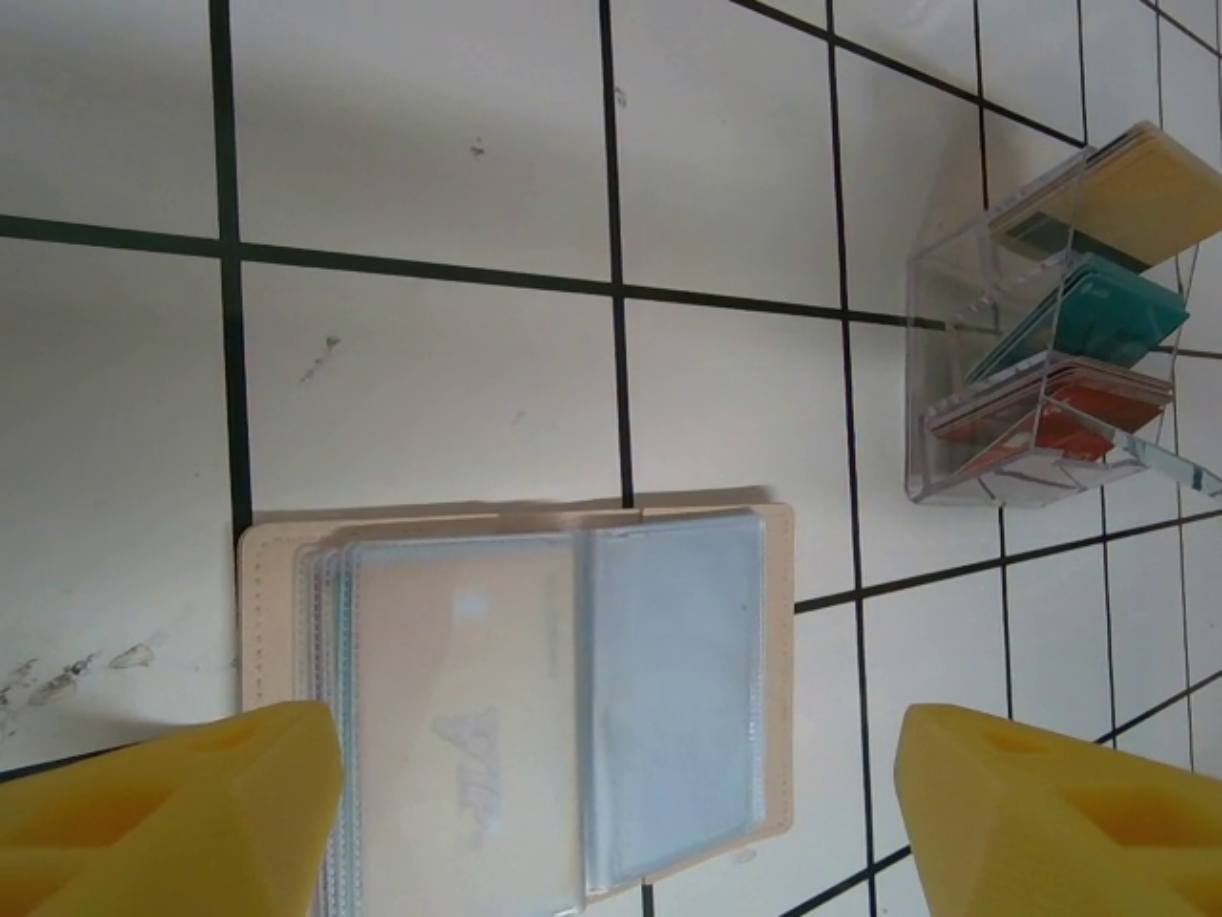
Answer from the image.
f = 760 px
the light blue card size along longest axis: 9.7 cm
